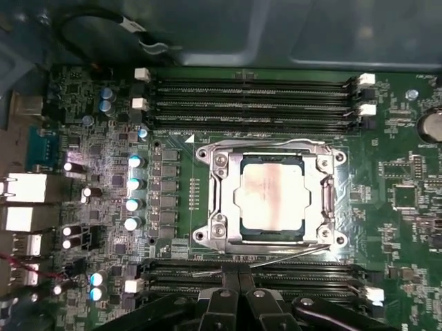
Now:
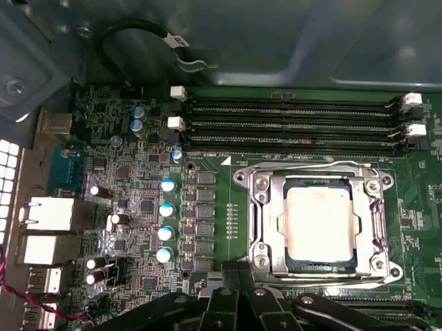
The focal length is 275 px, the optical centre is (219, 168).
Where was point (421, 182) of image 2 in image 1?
[372, 159]
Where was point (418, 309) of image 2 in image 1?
[355, 272]
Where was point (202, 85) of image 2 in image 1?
[169, 66]
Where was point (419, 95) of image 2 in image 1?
[373, 75]
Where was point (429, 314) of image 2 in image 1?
[363, 276]
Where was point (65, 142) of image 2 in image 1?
[41, 121]
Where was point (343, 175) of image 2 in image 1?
[298, 152]
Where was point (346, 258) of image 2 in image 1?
[295, 228]
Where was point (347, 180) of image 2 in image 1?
[300, 157]
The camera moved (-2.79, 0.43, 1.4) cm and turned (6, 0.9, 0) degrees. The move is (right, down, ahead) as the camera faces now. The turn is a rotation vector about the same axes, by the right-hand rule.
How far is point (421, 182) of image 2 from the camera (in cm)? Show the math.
In image 1: (372, 159)
Lens distortion: small
Corrected for the turn = (372, 159) rotated by (-6, -0.9, 0) degrees = (367, 188)
Shift in x = 367 - 421 = -54 px
Pixels from centre = 367 - 219 = 148 px
Depth = (focal length * move right - pixels from centre * move ahead) / shift = (275 * (-2.79) - 148 * 1.4) / (-54) = (-767.25 - 207.2) / (-54) = -974.45 / (-54) = 18.0 cm
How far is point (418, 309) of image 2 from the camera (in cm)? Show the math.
In image 1: (355, 272)
Lens distortion: small
Corrected for the turn = (355, 272) rotated by (-6, -0.9, 0) degrees = (356, 305)
Shift in x = 356 - 418 = -62 px
Pixels from centre = 356 - 219 = 137 px
Depth = (focal length * move right - pixels from centre * move ahead) / shift = (275 * (-2.79) - 137 * 1.4) / (-62) = (-767.25 - 191.8) / (-62) = -959.05 / (-62) = 15.5 cm
